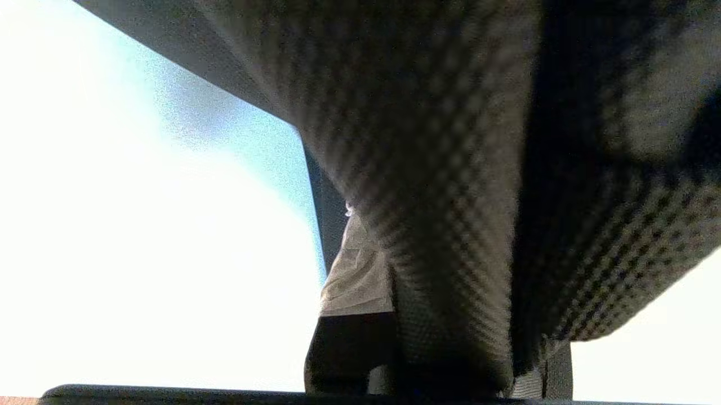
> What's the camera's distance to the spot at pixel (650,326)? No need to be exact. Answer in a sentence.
It's roughly 0.46 m from the lens.
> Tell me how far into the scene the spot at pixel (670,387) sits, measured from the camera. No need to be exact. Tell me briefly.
Estimated at 0.42 m.
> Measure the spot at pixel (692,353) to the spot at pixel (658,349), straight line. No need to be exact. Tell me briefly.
Best guess: 0.03 m.
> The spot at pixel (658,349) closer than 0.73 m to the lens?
Yes.
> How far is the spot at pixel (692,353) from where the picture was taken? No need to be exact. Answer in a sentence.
The depth is 0.43 m.
